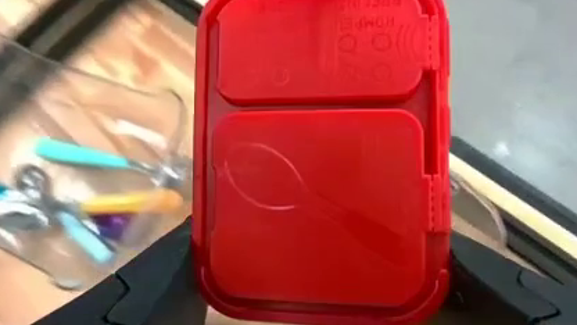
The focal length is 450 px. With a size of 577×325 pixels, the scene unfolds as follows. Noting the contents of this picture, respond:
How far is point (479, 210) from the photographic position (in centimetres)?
38.4

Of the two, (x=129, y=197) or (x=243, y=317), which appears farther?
(x=129, y=197)

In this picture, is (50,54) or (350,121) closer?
(350,121)

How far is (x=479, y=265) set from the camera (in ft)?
0.267

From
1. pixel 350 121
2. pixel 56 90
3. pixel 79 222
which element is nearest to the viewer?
pixel 350 121

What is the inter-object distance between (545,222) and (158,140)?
1.205 ft

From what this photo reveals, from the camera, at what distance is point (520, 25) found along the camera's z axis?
1491mm

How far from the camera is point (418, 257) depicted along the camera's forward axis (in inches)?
3.06

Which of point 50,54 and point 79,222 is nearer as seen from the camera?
point 79,222

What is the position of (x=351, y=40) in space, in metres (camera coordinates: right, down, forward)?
(0.011, -0.022, 0.081)

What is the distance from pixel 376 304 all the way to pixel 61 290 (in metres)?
0.429

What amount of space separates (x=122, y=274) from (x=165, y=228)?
37.4cm

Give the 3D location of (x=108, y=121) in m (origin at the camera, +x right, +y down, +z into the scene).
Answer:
(-0.199, -0.045, 0.491)

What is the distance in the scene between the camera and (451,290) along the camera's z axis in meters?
0.086

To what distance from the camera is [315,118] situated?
0.266ft

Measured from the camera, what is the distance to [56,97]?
51.5 cm

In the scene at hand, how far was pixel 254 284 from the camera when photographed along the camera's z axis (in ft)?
0.268

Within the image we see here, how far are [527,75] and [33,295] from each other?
1451 mm

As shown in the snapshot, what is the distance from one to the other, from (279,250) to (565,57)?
162.9cm

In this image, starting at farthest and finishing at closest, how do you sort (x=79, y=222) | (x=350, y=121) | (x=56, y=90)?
(x=56, y=90) → (x=79, y=222) → (x=350, y=121)

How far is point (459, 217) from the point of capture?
39.5 cm

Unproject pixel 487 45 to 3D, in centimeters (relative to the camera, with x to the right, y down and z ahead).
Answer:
(64.1, -37.9, 147.8)

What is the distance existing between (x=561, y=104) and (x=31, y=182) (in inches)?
55.79
